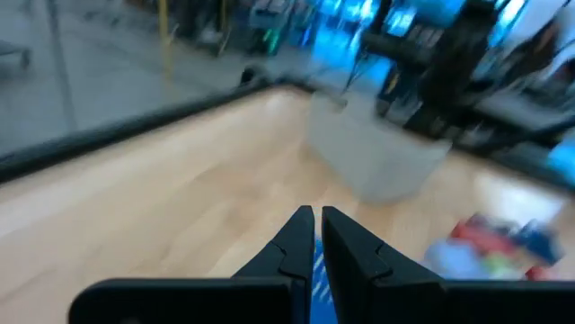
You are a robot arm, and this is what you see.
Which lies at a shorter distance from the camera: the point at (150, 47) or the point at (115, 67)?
The point at (115, 67)
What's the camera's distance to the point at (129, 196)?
0.30 metres
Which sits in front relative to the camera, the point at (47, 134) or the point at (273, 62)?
The point at (47, 134)
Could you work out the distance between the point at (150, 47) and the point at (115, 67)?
1.13 metres
